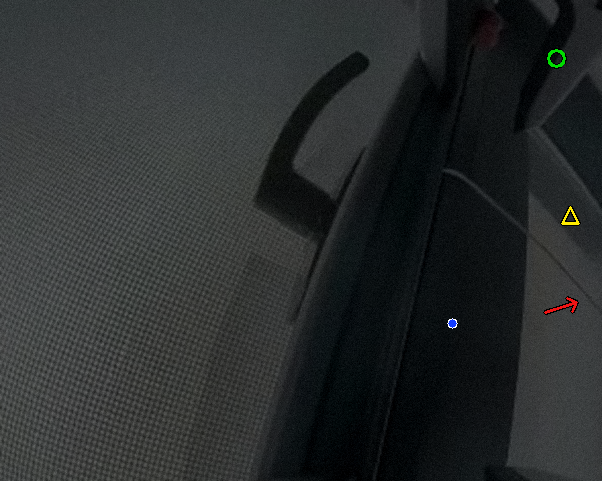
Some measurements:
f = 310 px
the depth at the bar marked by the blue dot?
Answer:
around 0.127 m
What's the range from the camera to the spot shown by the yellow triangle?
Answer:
around 0.450 m
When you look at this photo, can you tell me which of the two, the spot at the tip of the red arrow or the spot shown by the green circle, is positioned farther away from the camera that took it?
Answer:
the spot at the tip of the red arrow
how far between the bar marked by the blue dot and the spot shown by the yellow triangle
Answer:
around 0.547 m
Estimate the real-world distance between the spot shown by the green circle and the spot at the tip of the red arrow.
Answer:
around 0.443 m
